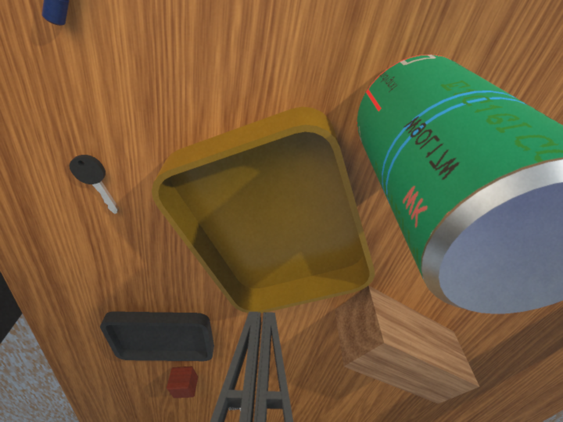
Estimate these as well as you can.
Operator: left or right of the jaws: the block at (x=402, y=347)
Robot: right
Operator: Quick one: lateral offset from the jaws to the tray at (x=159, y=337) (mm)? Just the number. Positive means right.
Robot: -125
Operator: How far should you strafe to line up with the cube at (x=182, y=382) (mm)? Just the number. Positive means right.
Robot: -109
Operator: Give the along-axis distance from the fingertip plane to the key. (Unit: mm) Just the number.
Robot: 113
